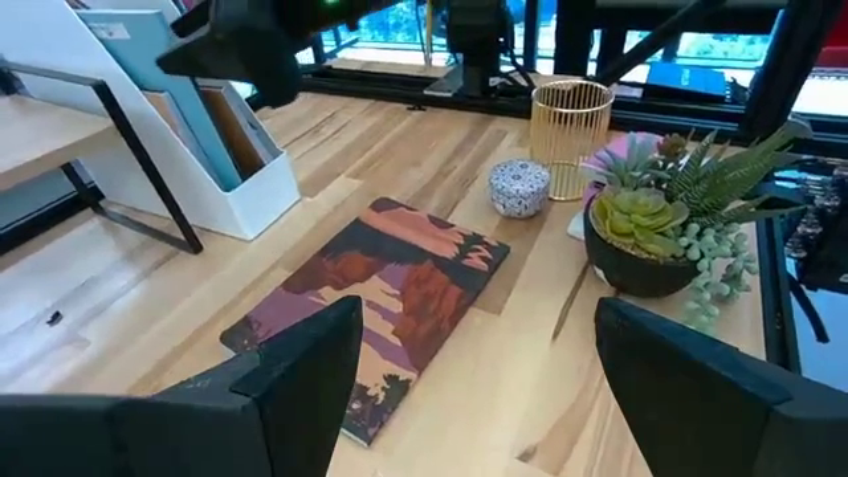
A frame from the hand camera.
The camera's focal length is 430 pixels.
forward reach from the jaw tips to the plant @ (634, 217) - 211 millimetres
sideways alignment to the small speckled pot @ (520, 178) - right 85 millimetres
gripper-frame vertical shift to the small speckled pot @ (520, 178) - down 35 millimetres
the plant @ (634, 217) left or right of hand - right
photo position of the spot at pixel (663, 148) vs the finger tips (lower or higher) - higher
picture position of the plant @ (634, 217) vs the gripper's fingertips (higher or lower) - higher
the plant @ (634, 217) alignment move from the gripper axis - right 143 millimetres, down 36 millimetres
